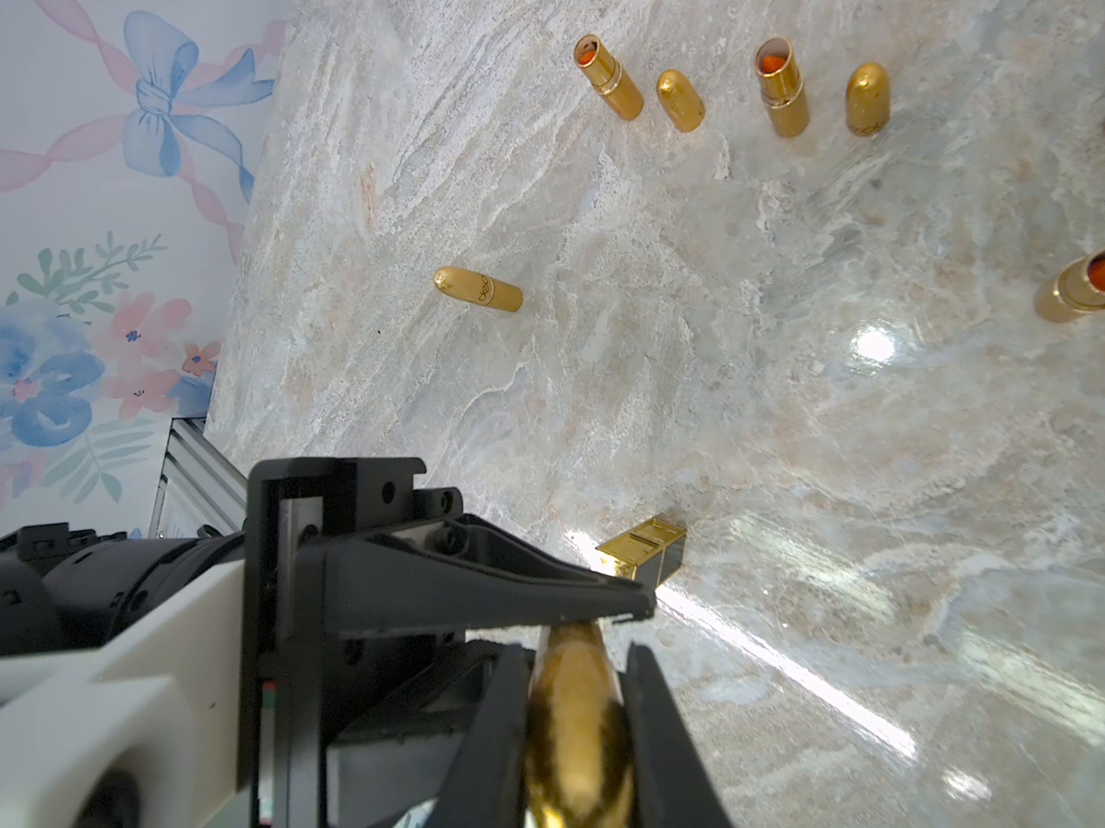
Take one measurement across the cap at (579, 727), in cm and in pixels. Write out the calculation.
Actual span ≈ 1.5 cm
Edges: (526, 727), (629, 727)
Span in the image = 629 − 526 = 103 px
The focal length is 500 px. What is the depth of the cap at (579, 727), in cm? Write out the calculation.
Distance from the camera = focal length × actual span / span in the image = 500 × 1.5 / 103 = 7.3 cm
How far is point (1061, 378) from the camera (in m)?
0.215
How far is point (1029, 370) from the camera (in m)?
0.221
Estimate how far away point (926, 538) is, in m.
0.239
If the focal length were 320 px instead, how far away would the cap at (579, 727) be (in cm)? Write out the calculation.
Distance from the camera = focal length × actual span / span in the image = 320 × 1.5 / 103 = 4.7 cm
